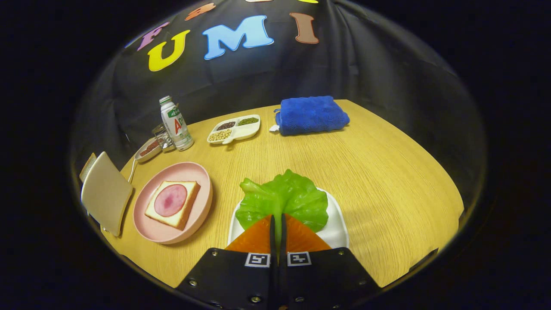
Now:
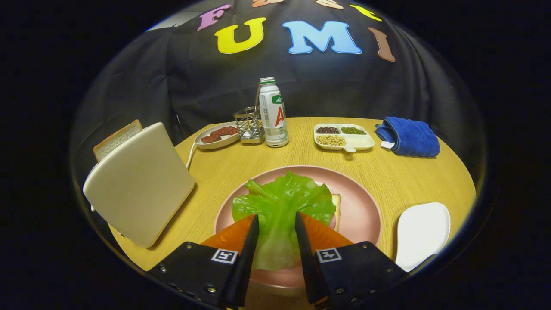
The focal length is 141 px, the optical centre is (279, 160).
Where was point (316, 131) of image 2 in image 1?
[216, 128]
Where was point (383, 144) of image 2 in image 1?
[272, 128]
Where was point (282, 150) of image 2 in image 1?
[187, 152]
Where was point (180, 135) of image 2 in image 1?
[131, 152]
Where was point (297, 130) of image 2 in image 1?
[206, 130]
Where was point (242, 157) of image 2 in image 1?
[162, 163]
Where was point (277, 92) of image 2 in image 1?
[171, 107]
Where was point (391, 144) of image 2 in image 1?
[278, 126]
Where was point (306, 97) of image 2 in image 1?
[221, 96]
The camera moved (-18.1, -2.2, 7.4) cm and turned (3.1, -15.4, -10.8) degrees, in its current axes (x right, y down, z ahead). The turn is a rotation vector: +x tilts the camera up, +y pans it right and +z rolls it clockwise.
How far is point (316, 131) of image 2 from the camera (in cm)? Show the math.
In image 1: (216, 128)
Lens distortion: too large to triangulate
Depth ≈ 41.5 cm
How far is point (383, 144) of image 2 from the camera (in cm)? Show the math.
In image 1: (272, 128)
Lens distortion: too large to triangulate
Depth ≈ 30.7 cm
